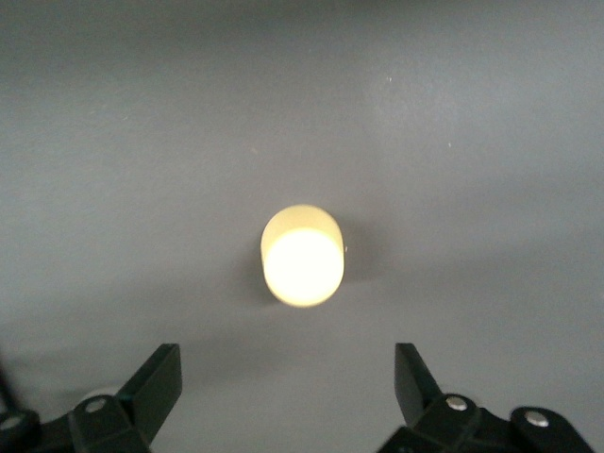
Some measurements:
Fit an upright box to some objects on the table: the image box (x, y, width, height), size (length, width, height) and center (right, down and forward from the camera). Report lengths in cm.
1. yellow cylinder: [260, 205, 84, 102], [6.7, 6.0, 8.3], [-0.2, 1.9, 30.2] cm

